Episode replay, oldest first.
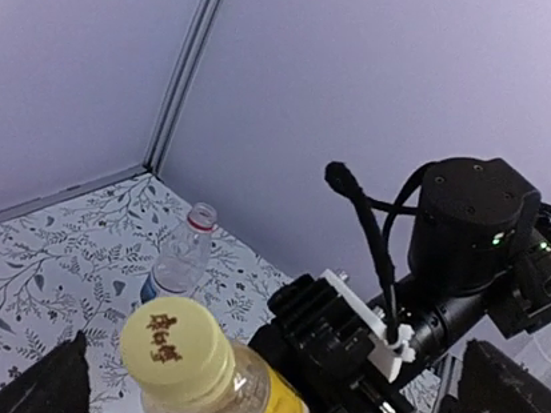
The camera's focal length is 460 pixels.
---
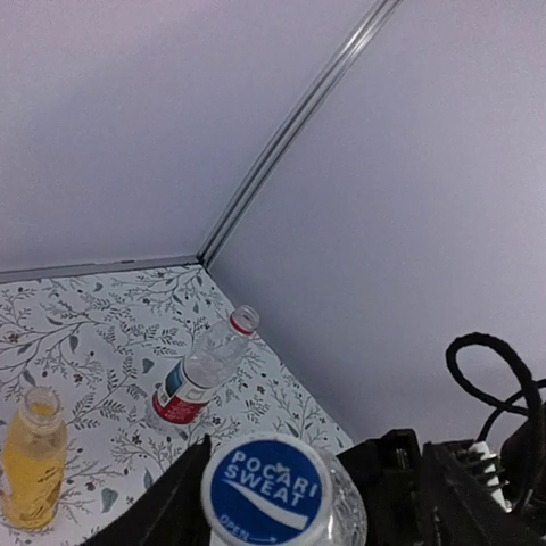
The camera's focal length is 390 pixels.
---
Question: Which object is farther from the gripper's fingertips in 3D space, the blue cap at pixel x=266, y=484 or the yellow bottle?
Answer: the yellow bottle

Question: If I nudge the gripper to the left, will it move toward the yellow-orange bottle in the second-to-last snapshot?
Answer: yep

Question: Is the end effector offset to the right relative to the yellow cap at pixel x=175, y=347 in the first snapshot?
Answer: yep

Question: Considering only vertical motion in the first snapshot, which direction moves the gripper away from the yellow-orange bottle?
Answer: up

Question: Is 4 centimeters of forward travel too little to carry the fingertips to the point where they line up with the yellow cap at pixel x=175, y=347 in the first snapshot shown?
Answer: nope

